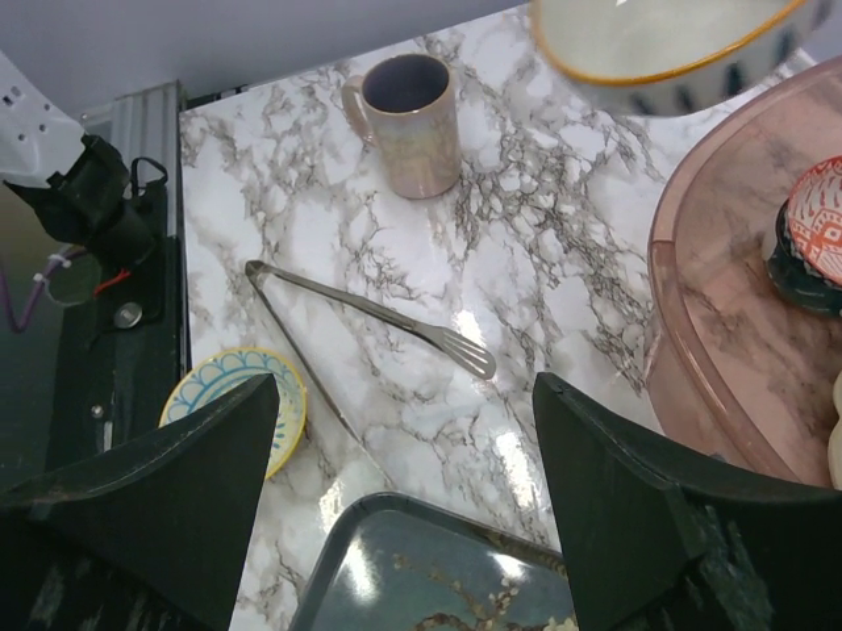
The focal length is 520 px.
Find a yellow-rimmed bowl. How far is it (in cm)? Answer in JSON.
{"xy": [224, 371], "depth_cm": 43.9}
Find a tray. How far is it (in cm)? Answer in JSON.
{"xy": [404, 565], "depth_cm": 38.1}
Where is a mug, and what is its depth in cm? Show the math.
Position in the image: (404, 91)
Edges: (387, 59), (432, 195)
Size in pixels = √((432 - 387)² + (195 - 59)²) = 143 px
True size ≈ 13.6 cm
Depth = focal length × true size / size in pixels = 520 × 13.6 / 143 = 49.5 cm
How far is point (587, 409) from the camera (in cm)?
11.0
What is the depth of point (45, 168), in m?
0.423
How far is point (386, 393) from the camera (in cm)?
45.4
